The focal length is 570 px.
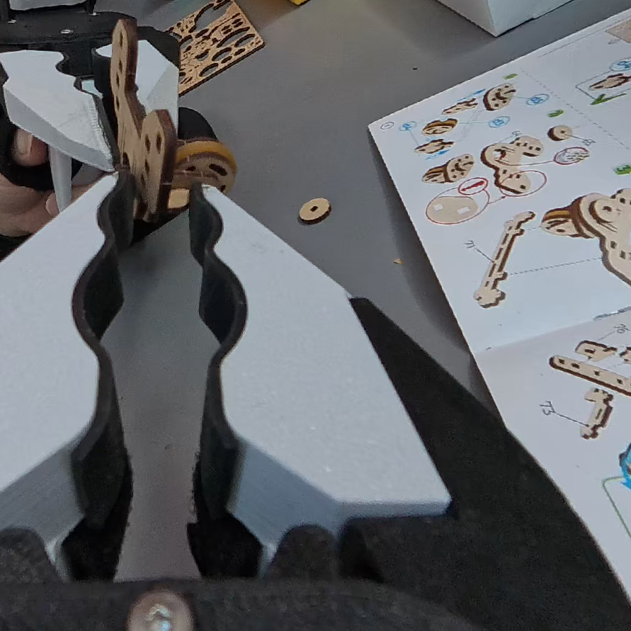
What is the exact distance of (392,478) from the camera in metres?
0.074

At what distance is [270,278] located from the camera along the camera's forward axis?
3.93 inches

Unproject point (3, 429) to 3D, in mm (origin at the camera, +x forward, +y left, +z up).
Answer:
(67, 39, -15)

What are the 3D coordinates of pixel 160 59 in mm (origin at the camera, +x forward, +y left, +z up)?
(201, 60, 99)

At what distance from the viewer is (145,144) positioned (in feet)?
0.443

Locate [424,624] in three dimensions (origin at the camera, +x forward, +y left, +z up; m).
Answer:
(0.059, -0.008, -0.026)

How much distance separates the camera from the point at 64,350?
0.259 feet

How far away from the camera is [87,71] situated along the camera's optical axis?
0.738 ft

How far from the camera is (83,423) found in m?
0.071

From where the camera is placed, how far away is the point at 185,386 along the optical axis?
0.237 metres

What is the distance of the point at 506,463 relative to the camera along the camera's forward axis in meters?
0.079

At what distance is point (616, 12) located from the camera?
0.941 ft
